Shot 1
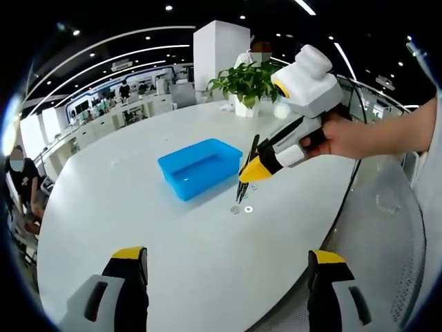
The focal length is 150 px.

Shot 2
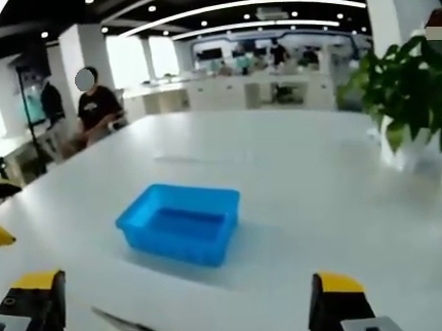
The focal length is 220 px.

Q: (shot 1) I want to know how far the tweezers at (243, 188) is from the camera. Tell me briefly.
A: Approximately 22.8 centimeters.
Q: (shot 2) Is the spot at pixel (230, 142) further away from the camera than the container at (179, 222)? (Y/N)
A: Y
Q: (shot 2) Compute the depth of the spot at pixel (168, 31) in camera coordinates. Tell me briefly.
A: Roughly 465.5 centimeters.
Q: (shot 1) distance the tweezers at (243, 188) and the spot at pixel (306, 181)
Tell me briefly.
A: About 20.3 centimeters apart.
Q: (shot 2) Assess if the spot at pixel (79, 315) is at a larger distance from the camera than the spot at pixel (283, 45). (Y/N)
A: N
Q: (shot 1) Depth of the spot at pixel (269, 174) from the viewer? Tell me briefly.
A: Roughly 18.5 centimeters.
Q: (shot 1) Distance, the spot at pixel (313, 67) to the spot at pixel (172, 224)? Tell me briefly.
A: Looks like 30.7 centimeters.
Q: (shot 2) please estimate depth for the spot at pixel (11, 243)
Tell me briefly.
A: The camera is 12.3 centimeters from the spot at pixel (11, 243).
